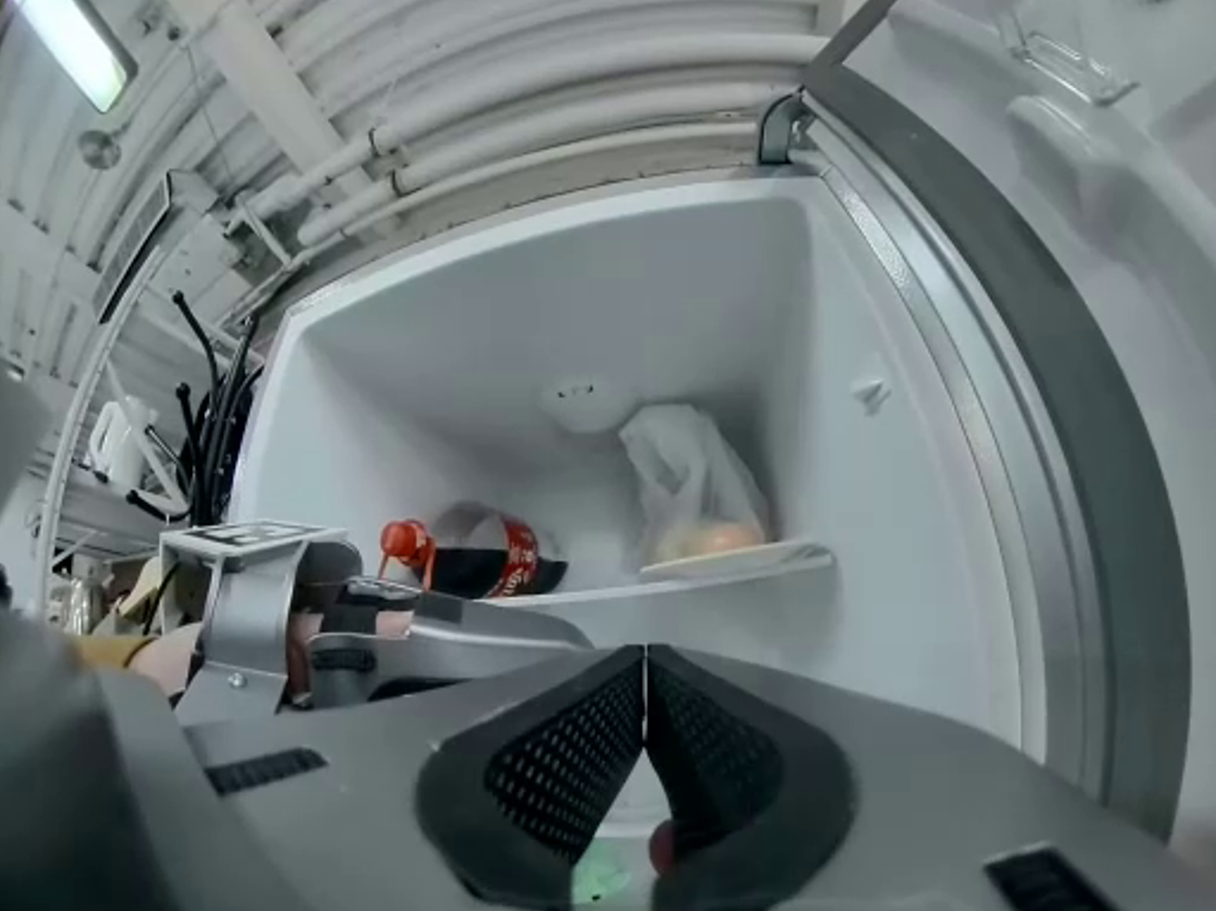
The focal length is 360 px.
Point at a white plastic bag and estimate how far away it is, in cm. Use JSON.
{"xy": [700, 498], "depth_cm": 39.0}
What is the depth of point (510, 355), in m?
0.308
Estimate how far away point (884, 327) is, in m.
0.163
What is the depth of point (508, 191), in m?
0.997
